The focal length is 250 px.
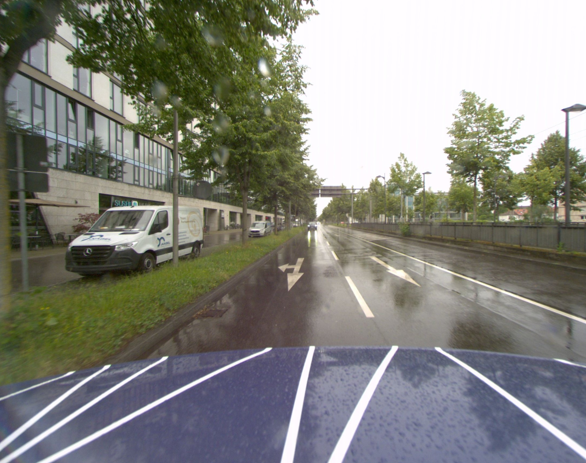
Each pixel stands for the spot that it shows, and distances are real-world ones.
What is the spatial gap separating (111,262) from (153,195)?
21.6 m

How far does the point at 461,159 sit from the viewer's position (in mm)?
10806

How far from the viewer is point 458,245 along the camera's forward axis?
39.7 ft

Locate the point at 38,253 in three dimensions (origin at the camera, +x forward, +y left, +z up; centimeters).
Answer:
(1397, 1313, -110)

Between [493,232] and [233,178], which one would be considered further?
[233,178]

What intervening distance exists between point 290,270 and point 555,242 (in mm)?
8545

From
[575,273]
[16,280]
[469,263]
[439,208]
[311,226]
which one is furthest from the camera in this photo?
[439,208]

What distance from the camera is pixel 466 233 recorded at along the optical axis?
38.3 feet

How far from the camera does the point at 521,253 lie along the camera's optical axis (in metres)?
8.23

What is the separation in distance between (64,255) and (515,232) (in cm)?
1490

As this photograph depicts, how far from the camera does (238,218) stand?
179ft

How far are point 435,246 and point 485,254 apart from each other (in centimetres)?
415

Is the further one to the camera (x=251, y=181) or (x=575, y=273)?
(x=251, y=181)

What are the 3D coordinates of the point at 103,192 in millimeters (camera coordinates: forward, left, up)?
(20457, 14651, 3134)

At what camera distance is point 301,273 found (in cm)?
802

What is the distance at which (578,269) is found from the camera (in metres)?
6.23

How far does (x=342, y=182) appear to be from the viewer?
2389 inches

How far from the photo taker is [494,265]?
9764mm

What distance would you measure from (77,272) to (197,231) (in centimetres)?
469

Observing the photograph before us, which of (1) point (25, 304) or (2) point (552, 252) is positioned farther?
(2) point (552, 252)

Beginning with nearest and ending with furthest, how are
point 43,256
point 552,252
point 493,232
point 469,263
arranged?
point 552,252
point 493,232
point 469,263
point 43,256

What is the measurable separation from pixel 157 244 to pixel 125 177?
2122 centimetres

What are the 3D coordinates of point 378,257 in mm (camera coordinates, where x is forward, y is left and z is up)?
(10346, -3747, -1114)
